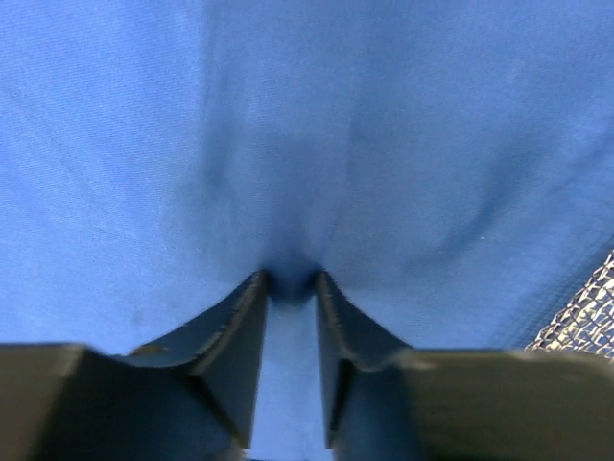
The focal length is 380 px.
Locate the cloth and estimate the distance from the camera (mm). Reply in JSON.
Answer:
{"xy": [307, 144], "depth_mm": 121}

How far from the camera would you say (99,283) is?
0.501ft

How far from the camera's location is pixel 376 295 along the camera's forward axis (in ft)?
0.499

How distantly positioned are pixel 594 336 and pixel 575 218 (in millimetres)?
61

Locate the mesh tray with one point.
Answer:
(585,307)

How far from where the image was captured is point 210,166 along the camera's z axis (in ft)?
0.413

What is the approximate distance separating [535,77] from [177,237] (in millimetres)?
128

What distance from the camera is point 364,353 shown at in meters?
0.071

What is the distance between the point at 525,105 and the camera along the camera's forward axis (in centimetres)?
11.3

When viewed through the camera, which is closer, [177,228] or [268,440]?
[177,228]

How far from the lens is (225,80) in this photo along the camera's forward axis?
0.367 ft

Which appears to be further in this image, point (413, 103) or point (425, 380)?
point (413, 103)

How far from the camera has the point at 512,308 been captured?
0.153 m

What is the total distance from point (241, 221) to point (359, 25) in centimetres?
7.3

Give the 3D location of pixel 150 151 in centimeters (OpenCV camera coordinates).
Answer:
(-5.1, -2.7, 12.4)

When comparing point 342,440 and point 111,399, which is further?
point 342,440

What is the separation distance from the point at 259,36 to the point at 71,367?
0.327 feet

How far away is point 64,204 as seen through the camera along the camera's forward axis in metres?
0.134

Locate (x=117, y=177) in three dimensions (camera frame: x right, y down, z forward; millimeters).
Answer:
(-64, -20, 129)
